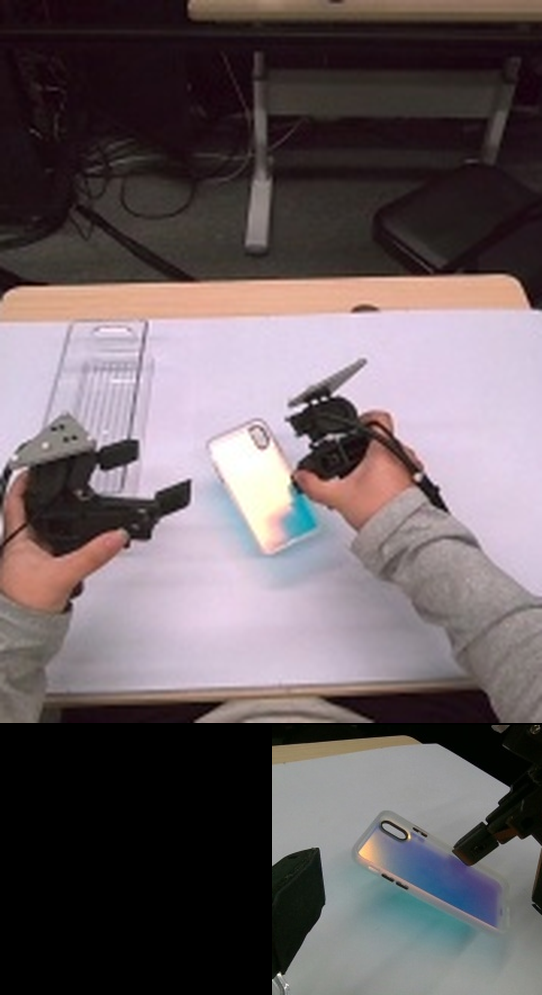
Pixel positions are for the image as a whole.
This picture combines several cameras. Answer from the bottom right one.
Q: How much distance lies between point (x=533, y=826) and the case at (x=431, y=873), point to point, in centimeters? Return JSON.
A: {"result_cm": 9.2}
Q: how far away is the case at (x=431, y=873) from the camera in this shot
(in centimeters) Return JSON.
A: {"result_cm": 22.0}
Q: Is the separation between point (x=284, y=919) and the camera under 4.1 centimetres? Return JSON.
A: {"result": false}
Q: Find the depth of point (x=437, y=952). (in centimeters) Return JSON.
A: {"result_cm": 22.4}
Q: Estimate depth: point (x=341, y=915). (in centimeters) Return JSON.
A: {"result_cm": 22.6}
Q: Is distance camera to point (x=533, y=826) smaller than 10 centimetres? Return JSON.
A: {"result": false}
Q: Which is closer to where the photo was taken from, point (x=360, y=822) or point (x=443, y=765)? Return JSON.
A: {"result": "point (x=360, y=822)"}
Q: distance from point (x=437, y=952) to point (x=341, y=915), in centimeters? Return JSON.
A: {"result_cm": 9.5}
